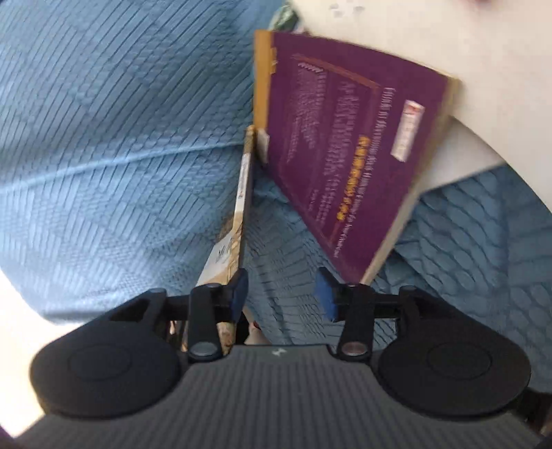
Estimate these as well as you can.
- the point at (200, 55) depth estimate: 233 mm
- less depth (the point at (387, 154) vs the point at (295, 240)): The point at (387, 154)
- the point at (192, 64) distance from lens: 236 mm
